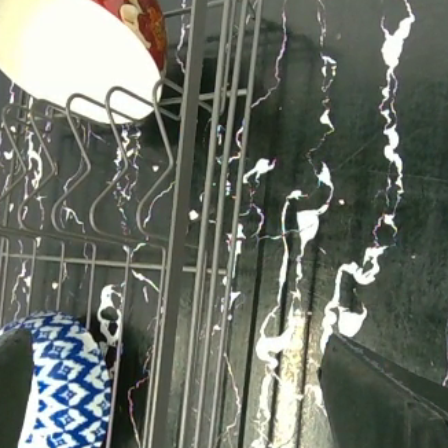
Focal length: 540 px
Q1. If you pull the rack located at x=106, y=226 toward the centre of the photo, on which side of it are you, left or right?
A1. right

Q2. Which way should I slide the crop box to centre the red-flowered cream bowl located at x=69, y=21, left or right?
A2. left

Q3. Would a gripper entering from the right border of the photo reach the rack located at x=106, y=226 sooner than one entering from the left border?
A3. no

